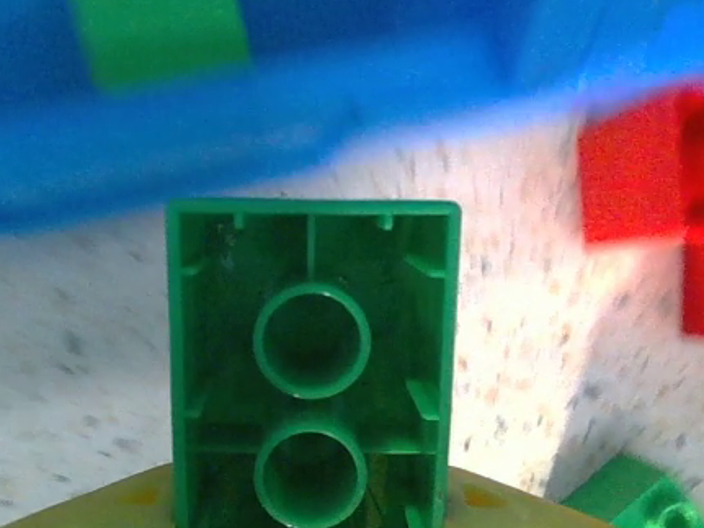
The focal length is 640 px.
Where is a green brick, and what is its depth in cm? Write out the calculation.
Position in the image: (309, 483)
Edges: (173, 430), (446, 430)
Apparent size = 446 − 173 = 273 px
Actual size ≈ 3.2 cm
Depth = focal length × actual size / apparent size = 640 × 3.2 / 273 = 7.5 cm
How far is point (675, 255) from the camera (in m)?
0.174
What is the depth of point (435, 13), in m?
0.133
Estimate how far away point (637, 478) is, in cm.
15.8
